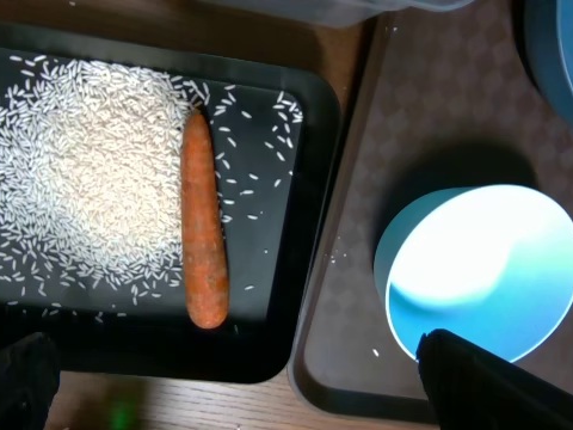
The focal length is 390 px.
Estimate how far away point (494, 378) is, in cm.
7.0
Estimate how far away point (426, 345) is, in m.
0.10
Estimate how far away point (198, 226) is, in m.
0.23
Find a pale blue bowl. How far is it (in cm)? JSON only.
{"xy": [486, 239], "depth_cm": 26.3}
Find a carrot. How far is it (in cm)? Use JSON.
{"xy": [204, 262], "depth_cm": 23.0}
